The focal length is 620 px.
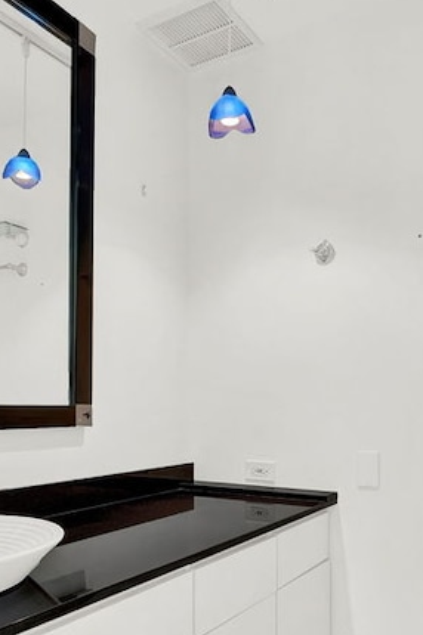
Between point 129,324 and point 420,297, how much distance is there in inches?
38.2

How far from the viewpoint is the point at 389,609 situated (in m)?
1.88

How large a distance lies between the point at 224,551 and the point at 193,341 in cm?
114

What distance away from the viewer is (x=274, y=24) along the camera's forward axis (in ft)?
7.56

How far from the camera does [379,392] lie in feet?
6.56

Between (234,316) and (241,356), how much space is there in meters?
0.15

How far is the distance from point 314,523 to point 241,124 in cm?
121

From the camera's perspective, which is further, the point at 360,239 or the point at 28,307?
the point at 360,239

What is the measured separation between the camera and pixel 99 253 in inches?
81.7

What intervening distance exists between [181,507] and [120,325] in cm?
65

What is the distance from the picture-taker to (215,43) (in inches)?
90.3

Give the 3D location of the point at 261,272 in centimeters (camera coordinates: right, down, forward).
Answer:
(18, -15, 231)

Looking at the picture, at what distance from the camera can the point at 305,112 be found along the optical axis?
230 cm

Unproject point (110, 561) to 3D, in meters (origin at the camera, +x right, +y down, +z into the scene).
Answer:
(-0.21, 0.52, 1.25)

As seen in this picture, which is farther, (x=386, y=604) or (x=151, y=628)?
(x=386, y=604)

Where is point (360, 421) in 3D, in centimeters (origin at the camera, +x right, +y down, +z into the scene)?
(50, 36, 202)

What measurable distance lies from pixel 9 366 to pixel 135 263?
682 millimetres

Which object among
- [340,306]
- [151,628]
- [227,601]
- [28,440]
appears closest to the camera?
[151,628]

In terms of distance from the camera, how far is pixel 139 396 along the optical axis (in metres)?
2.18

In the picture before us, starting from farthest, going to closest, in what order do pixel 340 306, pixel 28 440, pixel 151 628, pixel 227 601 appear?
pixel 340 306
pixel 28 440
pixel 227 601
pixel 151 628

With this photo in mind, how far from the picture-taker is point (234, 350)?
2.33 meters

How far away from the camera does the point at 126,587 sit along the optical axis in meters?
1.11

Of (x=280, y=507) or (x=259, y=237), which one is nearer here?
(x=280, y=507)
